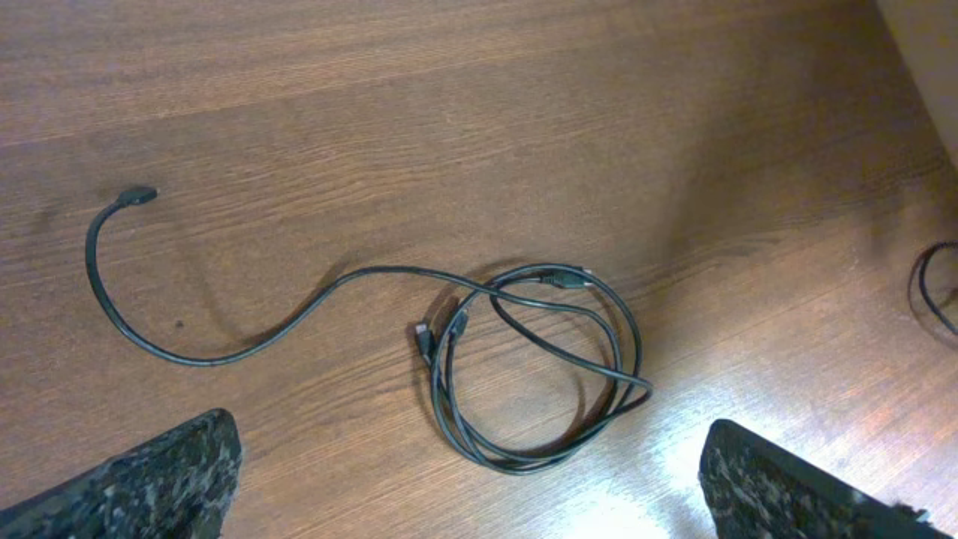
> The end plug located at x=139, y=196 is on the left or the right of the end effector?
Left.
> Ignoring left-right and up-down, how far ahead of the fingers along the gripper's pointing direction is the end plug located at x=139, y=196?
Approx. 0.281 meters.
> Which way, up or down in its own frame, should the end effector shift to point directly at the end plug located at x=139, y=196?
Down.
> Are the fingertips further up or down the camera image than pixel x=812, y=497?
Up.
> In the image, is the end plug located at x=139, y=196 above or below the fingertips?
Above.
